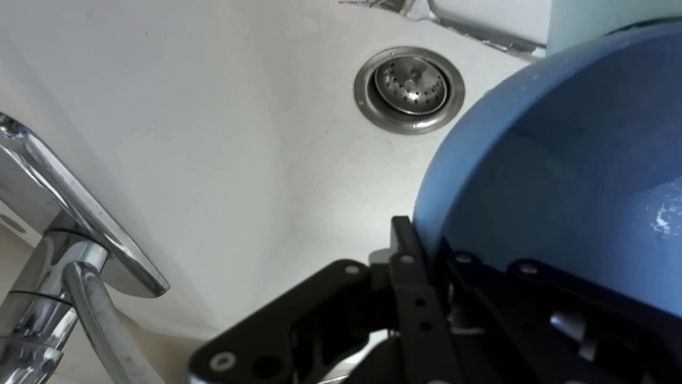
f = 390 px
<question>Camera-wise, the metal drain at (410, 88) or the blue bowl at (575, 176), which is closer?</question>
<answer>It looks like the blue bowl is nearer.</answer>
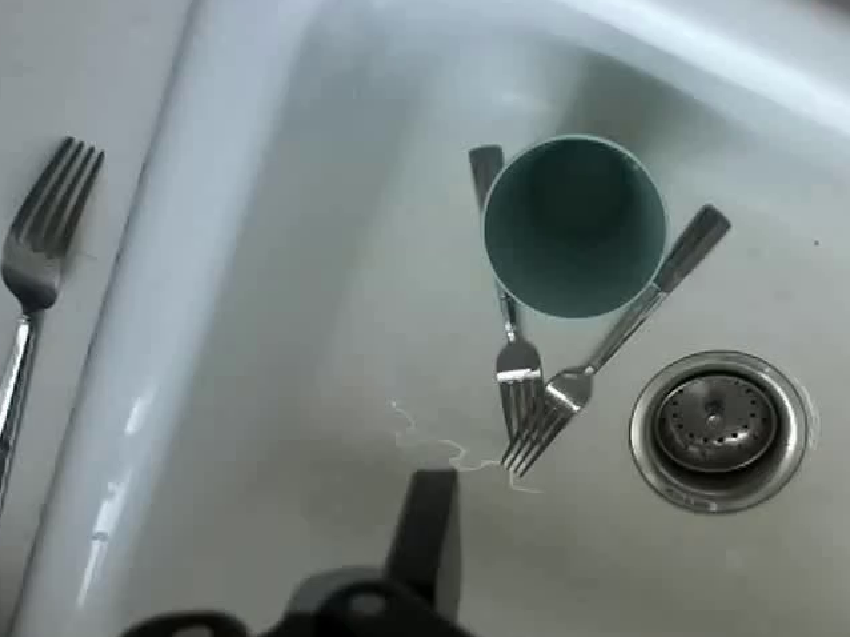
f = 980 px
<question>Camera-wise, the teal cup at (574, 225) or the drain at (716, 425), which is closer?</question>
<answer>It looks like the teal cup is nearer.</answer>
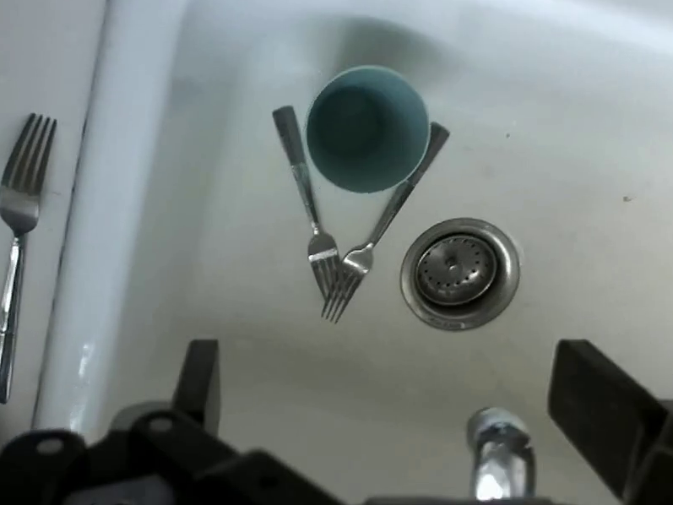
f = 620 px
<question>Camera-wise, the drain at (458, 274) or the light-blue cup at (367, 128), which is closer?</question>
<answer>It looks like the light-blue cup is nearer.</answer>
